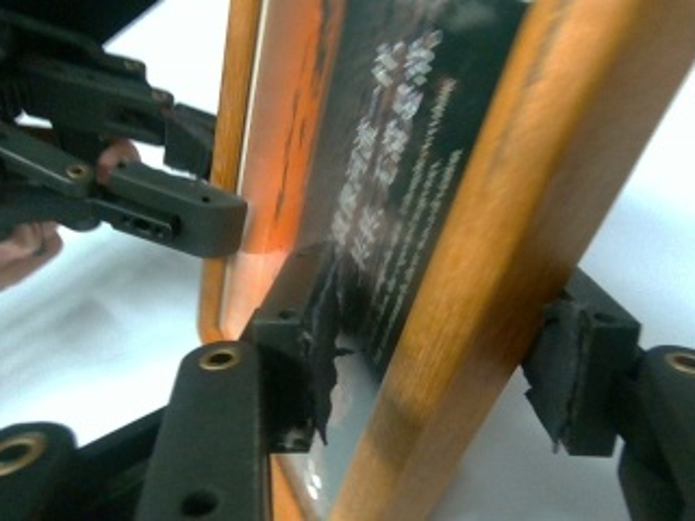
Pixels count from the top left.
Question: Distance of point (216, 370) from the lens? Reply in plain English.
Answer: Somewhere near 6.9 cm.

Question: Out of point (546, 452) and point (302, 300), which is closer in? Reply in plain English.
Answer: Pretty sure it's point (302, 300).

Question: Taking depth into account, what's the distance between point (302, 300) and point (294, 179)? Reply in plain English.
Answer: Roughly 5.9 cm in a straight line.

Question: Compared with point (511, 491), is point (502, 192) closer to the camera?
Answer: yes

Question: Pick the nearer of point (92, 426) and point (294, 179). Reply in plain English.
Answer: Looks like point (294, 179).

